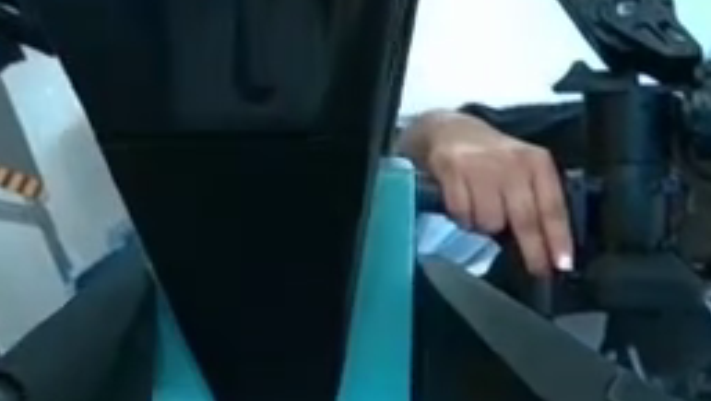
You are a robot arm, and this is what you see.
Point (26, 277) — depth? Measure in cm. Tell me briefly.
Around 217.3 centimeters.
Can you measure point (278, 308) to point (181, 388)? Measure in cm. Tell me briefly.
Roughly 1.8 centimeters in a straight line.
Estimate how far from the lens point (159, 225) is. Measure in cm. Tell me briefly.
Approximately 7.9 centimeters.
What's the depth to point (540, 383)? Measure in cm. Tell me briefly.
7.8 centimeters.
